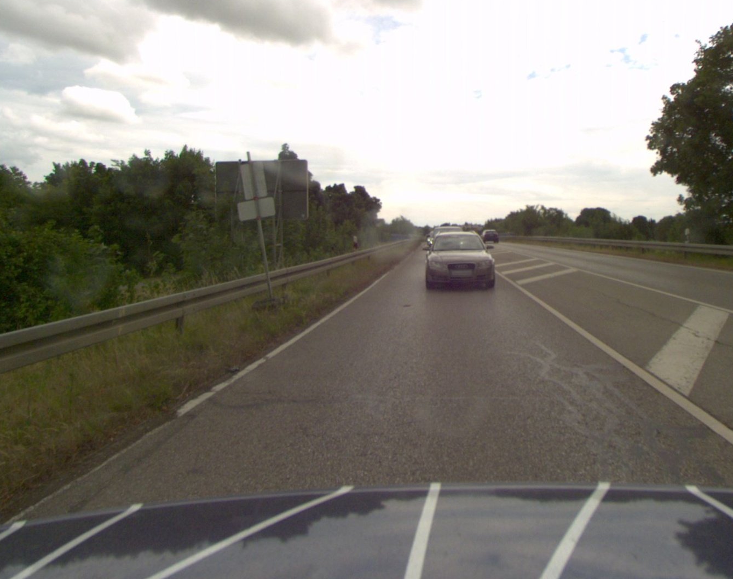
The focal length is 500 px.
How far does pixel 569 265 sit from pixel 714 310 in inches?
430

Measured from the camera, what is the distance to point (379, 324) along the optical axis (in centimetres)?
892

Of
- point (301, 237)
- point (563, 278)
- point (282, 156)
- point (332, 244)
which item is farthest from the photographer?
point (282, 156)

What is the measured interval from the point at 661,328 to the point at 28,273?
709 inches

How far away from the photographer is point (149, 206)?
35606 millimetres

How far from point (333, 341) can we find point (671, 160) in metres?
18.7

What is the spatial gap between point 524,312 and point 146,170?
33.6 m

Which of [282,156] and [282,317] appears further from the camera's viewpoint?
[282,156]

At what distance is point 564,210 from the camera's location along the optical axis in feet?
210

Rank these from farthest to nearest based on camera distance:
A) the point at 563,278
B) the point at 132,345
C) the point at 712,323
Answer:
the point at 563,278
the point at 712,323
the point at 132,345

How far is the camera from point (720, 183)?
16.6 meters

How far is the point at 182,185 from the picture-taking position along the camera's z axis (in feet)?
119

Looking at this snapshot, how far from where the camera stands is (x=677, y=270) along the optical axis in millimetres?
15330

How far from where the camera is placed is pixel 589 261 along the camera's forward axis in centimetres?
2031

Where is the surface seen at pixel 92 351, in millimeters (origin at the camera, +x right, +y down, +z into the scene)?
(-2565, 565, 5348)

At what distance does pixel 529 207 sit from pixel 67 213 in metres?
50.8

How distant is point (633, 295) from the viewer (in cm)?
1050

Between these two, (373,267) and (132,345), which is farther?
(373,267)

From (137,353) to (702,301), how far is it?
394 inches

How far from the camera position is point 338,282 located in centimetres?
1416

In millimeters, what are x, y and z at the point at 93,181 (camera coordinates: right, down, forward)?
(-22243, -9201, 44620)

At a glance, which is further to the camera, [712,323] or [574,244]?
[574,244]

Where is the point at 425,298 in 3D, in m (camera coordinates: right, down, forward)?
(1.48, 0.19, 11.76)
